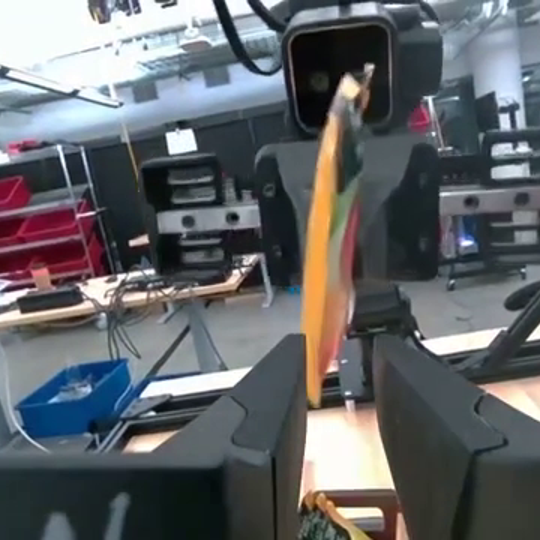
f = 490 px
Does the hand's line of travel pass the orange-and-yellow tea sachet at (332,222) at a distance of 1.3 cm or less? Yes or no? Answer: no
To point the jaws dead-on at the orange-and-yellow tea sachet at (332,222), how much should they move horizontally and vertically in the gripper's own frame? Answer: left: 0.2 cm; up: 2.8 cm
